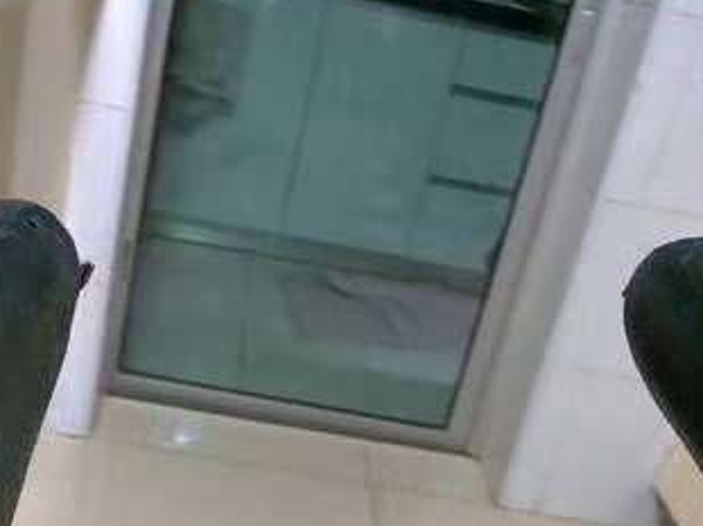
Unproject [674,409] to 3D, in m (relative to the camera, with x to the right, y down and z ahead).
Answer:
(0.032, 0.015, 0.097)

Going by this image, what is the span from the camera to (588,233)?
1.178 metres

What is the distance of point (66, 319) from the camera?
96 mm

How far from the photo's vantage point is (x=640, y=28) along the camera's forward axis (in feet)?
3.609

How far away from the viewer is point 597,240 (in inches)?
46.46

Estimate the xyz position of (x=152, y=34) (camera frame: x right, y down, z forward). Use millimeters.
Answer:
(-255, -286, 1126)

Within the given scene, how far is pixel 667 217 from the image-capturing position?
1.159 m

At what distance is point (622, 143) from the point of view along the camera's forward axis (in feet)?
3.714

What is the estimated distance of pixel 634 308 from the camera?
4.14 inches

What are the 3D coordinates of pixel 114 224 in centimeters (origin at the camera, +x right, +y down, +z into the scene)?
(-31.5, -4.9, 118.3)

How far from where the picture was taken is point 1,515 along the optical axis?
82mm

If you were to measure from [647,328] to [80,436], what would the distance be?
1.277 meters

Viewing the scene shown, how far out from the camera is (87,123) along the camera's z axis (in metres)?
1.106
